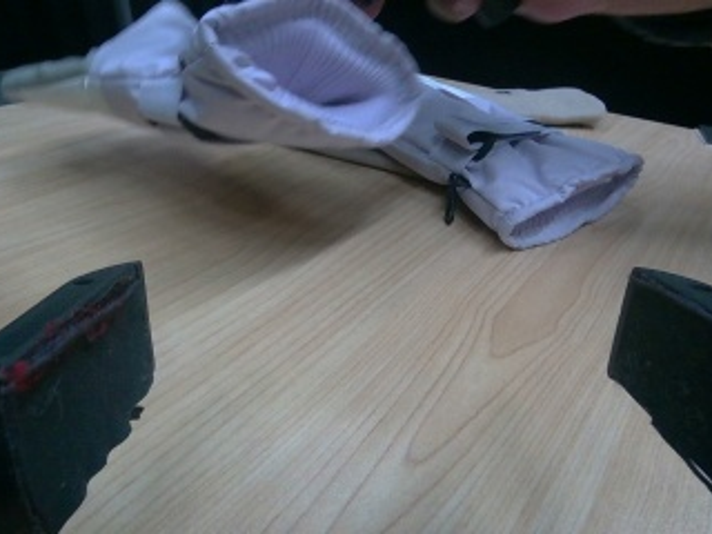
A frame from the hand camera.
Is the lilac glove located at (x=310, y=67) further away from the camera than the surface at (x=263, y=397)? yes
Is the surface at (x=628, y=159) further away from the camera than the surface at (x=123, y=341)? yes
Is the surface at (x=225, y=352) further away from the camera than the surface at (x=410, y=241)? no
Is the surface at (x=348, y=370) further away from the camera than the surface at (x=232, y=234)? no
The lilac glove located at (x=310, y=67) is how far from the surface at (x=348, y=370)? approx. 5.0 in
